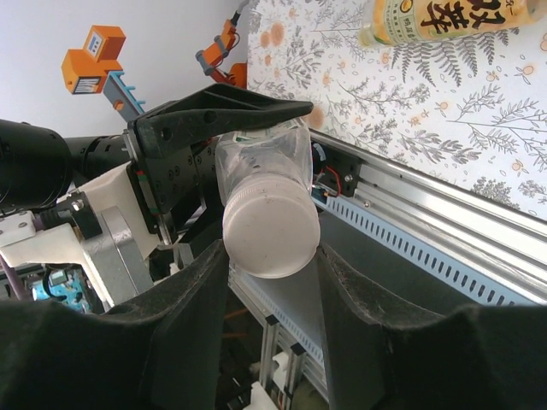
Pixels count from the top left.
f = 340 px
<question>Drawing a vertical line through the cap at pixel (270, 224), how many of the yellow-label bottle at pixel (394, 21) and the cap at pixel (270, 224) lie strictly to its right in the picture: none or one?</question>
<answer>One</answer>
<question>Is the sign of range_to(the cap at pixel (270, 224)) minus range_to(the yellow-label bottle at pixel (394, 21)) positive or negative?</question>
<answer>Negative</answer>
<question>From the camera's angle, does the yellow-label bottle at pixel (394, 21) head right if it's pushed at the cap at pixel (270, 224)?</question>
<answer>No</answer>
<question>If a point cloud filter discards everything nearer than a cutoff distance, which of the cap at pixel (270, 224) or the yellow-label bottle at pixel (394, 21) could survive while the other is cut?</question>
<answer>The yellow-label bottle</answer>
